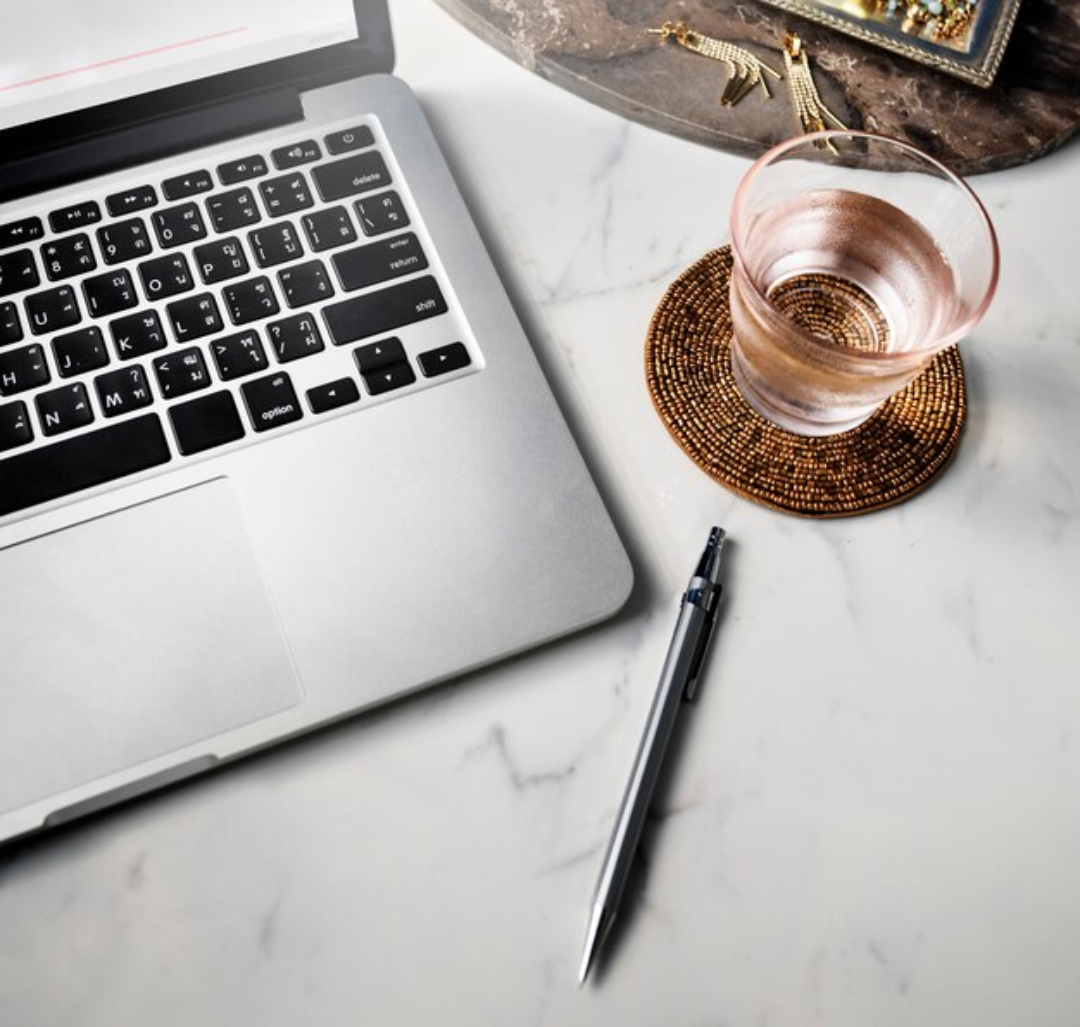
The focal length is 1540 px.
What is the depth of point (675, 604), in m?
0.472
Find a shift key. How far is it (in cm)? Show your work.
Pixel: (385, 309)
Opposite edges: (326, 327), (440, 294)
Size in pixels = √((440 − 326)² + (327 − 294)²) = 119 px
Physical size ≈ 3.7 cm
Depth = focal length × physical size / size in pixels = 1540 × 3.7 / 119 = 47.9 cm
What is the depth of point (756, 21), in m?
0.558
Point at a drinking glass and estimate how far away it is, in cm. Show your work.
Pixel: (851, 275)
Opposite edges: (778, 423), (913, 147)
Size in pixels = √((913 − 778)² + (423 − 147)²) = 307 px
Physical size ≈ 9.6 cm
Depth = focal length × physical size / size in pixels = 1540 × 9.6 / 307 = 48.2 cm
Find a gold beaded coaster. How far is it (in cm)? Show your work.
Pixel: (770, 447)
Opposite edges: (646, 351), (935, 475)
Size in pixels = √((935 − 646)² + (475 − 351)²) = 314 px
Physical size ≈ 10.1 cm
Depth = focal length × physical size / size in pixels = 1540 × 10.1 / 314 = 49.5 cm
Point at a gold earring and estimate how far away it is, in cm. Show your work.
Pixel: (728, 56)
Opposite edges: (665, 23), (770, 94)
Size in pixels = √((770 − 665)² + (94 − 23)²) = 127 px
Physical size ≈ 4.5 cm
Depth = focal length × physical size / size in pixels = 1540 × 4.5 / 127 = 54.6 cm
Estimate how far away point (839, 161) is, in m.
0.488
